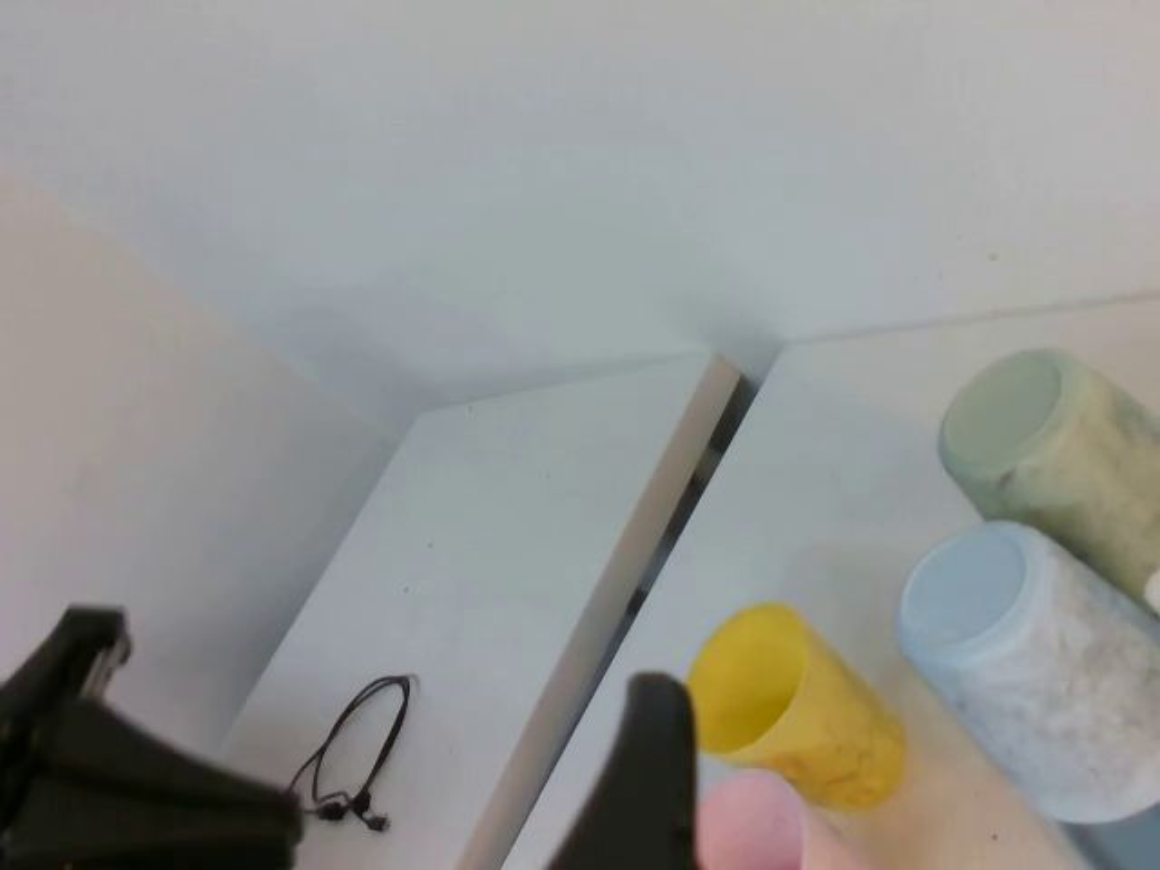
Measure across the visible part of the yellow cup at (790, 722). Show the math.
Real span ~ 10.6 cm
Edge pixels: (708, 640), (873, 805)
Apparent span = sqrt((873 - 708)**2 + (805 - 640)**2) = 233 px
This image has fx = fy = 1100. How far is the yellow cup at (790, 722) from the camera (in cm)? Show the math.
Depth = focal length * real span / apparent span = 1100 * 10.6 / 233 = 50.0 cm
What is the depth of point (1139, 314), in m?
0.580
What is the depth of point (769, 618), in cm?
52.9
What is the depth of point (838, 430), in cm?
72.0
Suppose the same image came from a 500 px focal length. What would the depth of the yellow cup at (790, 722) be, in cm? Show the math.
Depth = focal length * real span / apparent span = 500 * 10.6 / 233 = 22.7 cm
